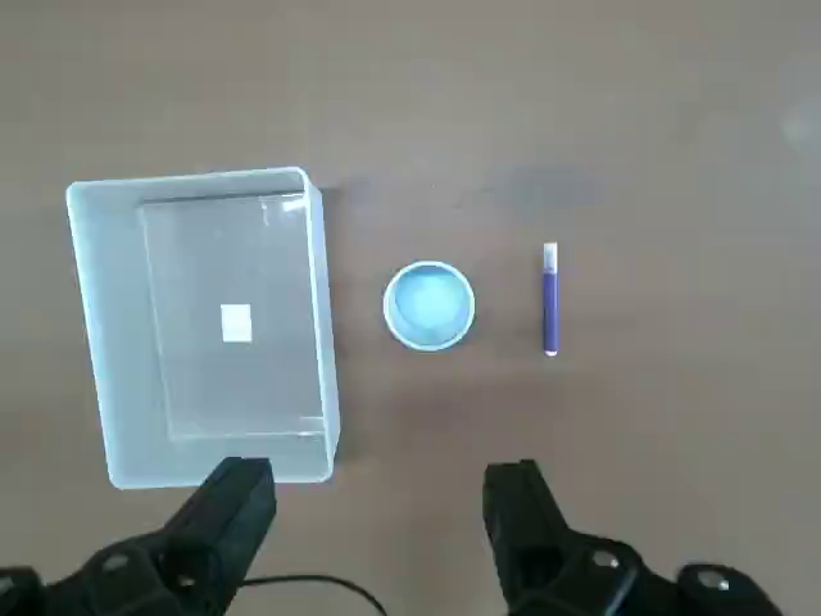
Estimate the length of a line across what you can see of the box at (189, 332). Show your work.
Real size ≈ 25.2 cm
Edge pixels: (89, 340), (330, 321)
Apparent size = √((330 − 89)² + (340 − 321)²) = 242 px
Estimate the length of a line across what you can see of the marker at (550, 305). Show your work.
Real size ≈ 13.2 cm
Edge pixels: (550, 243), (550, 356)
Apparent size = 356 − 243 = 113 px
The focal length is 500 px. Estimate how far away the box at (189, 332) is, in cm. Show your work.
Distance from the camera = focal length × real size / apparent size = 500 × 25.2 / 242 = 52.1 cm
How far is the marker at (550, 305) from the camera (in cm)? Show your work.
Distance from the camera = focal length × real size / apparent size = 500 × 13.2 / 113 = 58.4 cm
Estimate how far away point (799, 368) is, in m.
0.588
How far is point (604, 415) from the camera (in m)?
0.602
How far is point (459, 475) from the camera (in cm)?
61.9
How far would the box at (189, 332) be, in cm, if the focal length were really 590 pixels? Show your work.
Distance from the camera = focal length × real size / apparent size = 590 × 25.2 / 242 = 61.4 cm
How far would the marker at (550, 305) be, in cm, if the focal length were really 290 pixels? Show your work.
Distance from the camera = focal length × real size / apparent size = 290 × 13.2 / 113 = 33.9 cm
